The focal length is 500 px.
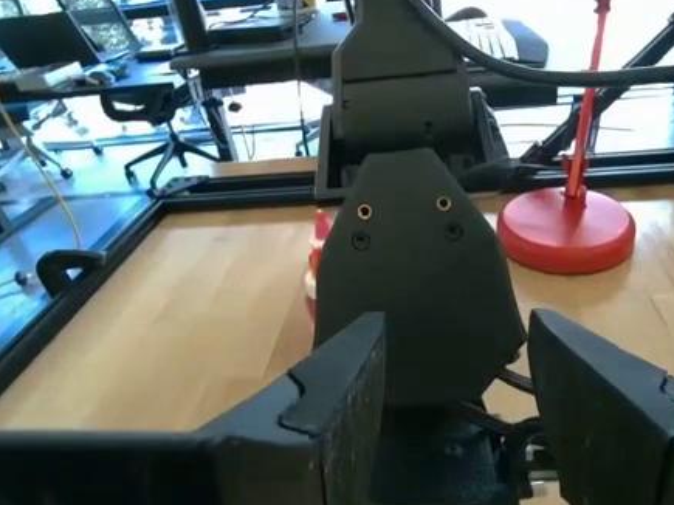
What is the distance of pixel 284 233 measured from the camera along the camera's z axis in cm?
65.8

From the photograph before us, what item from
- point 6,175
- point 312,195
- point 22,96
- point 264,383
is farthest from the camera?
point 6,175

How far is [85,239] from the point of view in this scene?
8.928 ft

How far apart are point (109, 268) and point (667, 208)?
26.57 inches

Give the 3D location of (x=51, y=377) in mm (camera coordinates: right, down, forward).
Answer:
(-261, 115, 498)

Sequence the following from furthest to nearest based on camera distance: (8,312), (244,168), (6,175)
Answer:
(6,175), (8,312), (244,168)

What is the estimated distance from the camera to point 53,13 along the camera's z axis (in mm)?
2049

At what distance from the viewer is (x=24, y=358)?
0.517m

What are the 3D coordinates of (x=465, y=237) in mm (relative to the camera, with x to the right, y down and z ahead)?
(39, -4, 150)

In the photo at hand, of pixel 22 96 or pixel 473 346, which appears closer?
pixel 473 346

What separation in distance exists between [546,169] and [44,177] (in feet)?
11.991

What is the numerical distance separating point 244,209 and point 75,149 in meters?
3.606

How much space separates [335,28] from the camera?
1032 mm

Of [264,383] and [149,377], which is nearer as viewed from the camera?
[264,383]

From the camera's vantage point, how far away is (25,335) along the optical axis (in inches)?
21.00

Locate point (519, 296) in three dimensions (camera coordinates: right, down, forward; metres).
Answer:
(0.179, 0.043, 0.474)

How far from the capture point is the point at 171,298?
57.6 centimetres

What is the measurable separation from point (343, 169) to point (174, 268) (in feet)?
1.475

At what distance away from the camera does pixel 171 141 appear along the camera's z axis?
3.256 m

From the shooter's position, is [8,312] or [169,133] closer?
[8,312]

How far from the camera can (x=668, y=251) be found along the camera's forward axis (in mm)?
489

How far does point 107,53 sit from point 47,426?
2.189m

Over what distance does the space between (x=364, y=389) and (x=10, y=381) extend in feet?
1.728
